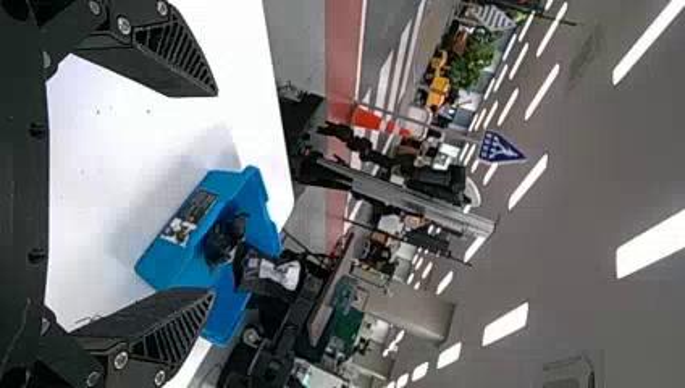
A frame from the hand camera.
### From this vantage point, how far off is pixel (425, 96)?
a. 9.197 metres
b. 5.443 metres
a

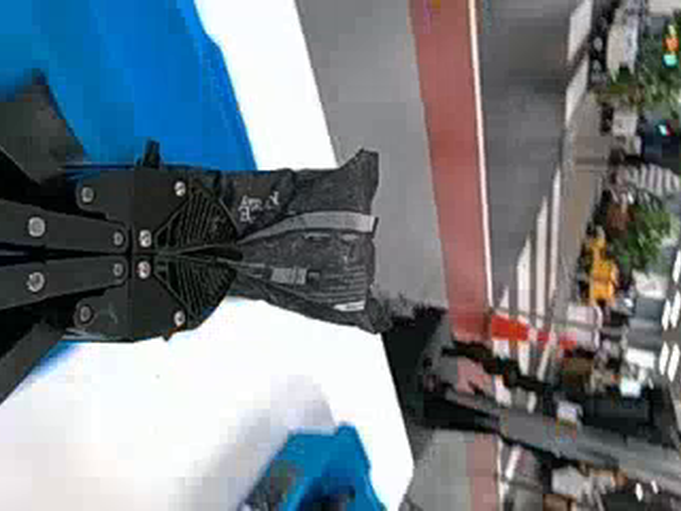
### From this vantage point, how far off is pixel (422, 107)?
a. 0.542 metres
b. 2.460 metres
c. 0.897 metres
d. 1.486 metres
b

